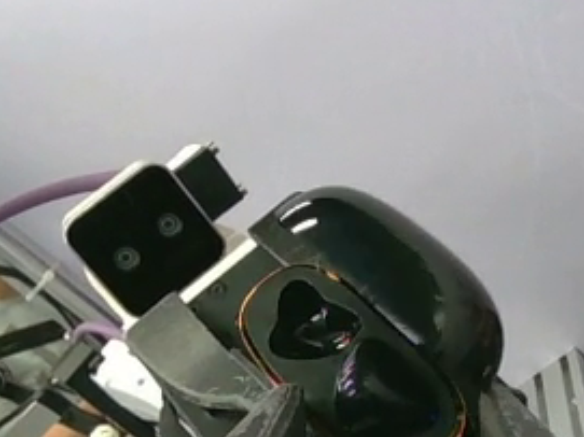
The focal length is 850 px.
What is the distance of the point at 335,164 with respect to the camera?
699 mm

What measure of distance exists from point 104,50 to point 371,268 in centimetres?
58.7

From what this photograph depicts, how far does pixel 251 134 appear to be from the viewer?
0.70 meters

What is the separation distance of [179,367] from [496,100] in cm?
47.6

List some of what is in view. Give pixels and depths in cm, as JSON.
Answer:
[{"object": "case", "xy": [345, 334], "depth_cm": 14.9}]

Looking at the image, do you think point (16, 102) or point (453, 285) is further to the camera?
point (16, 102)

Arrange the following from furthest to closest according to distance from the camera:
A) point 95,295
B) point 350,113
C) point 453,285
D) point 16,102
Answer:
point 95,295, point 16,102, point 350,113, point 453,285

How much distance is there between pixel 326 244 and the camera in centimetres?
15.2

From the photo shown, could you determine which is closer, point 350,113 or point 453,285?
point 453,285

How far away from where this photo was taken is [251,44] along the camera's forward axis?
2.198 feet

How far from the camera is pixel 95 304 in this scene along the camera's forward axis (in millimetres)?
811

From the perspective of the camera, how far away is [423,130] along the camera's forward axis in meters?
0.67

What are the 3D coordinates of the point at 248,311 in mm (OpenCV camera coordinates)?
(-8, 18, 160)

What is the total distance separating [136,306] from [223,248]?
0.04 metres

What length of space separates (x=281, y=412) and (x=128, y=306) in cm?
17.2

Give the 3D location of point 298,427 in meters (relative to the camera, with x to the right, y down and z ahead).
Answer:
(0.001, 0.032, 0.130)

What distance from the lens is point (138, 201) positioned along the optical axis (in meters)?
0.29

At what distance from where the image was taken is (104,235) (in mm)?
285
